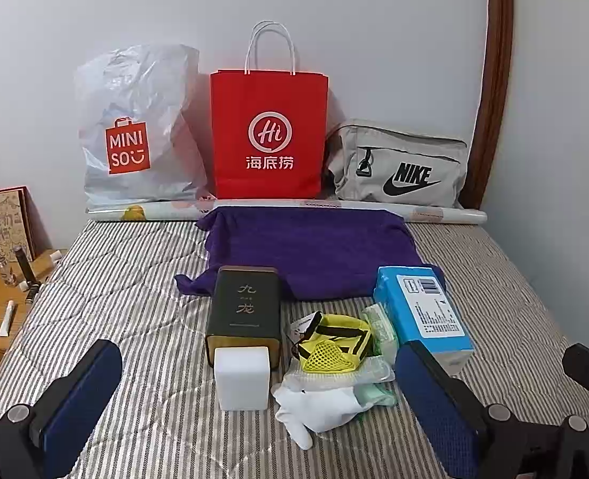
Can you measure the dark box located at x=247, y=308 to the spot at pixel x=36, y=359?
29.2 centimetres
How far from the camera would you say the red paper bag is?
62.3 centimetres
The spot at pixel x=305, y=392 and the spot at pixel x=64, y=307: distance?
36.9 centimetres
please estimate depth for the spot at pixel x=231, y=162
64.8 centimetres
